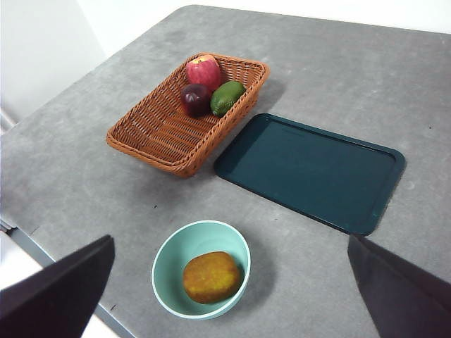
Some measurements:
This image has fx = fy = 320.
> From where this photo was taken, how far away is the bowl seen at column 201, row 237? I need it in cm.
42.7 centimeters.
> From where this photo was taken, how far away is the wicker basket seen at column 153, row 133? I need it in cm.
62.2 centimeters.
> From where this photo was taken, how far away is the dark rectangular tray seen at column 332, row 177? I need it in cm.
48.0 centimeters.
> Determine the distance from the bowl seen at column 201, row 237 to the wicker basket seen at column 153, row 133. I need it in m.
0.276 meters.
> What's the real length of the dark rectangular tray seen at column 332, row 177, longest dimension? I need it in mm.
266 millimeters.
